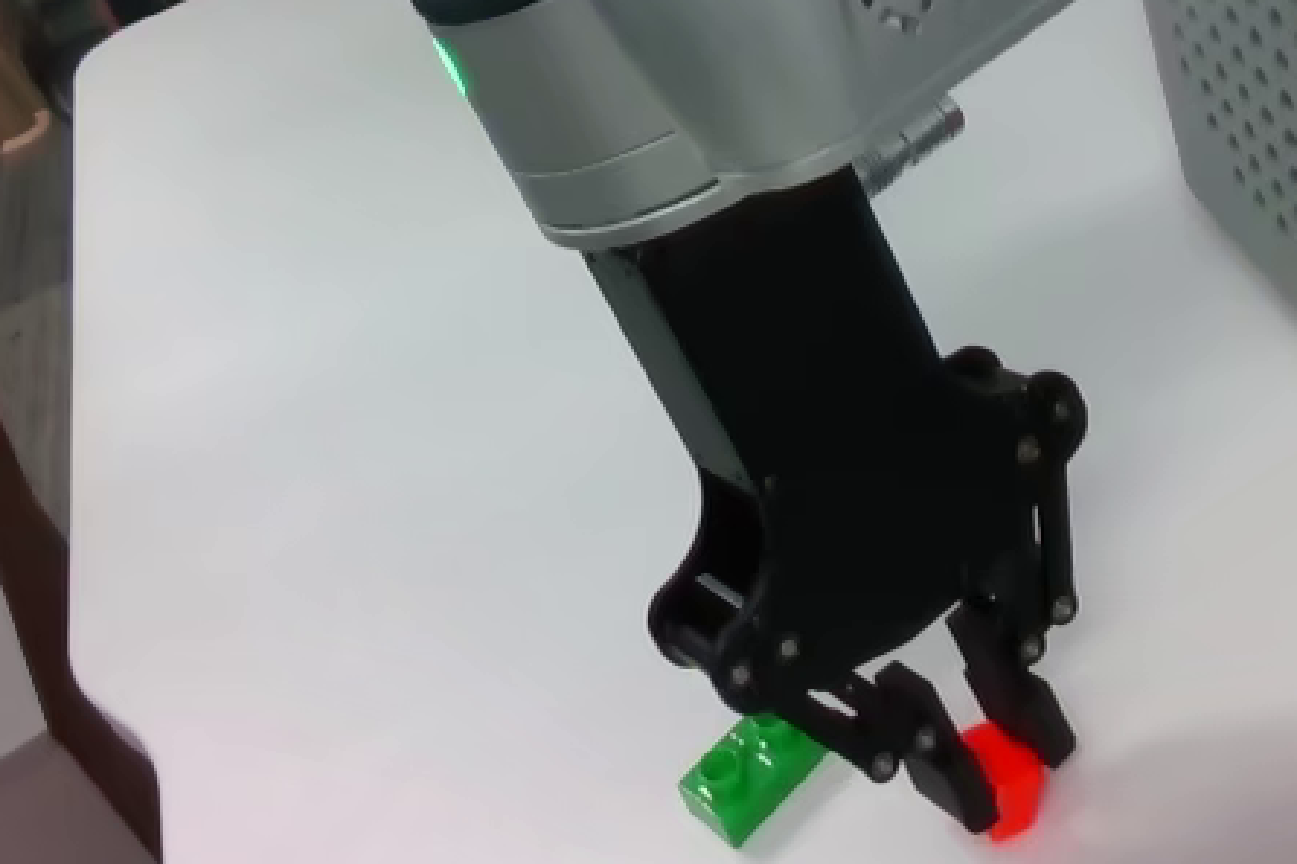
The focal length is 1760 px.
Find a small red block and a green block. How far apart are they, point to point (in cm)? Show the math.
Small red block: at (1001, 786), depth ≈ 34.7 cm
Green block: at (743, 781), depth ≈ 36.7 cm
Gap across the image ≈ 5.0 cm
Depth gap = 36.7 − 34.7 = 2.0 cm
Distance = √(gap across the image² + depth gap²) = √(5.0² + 2.0²) = 5.4 cm
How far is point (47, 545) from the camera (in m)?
0.93
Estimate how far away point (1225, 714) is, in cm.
35.7
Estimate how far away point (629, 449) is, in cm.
47.2
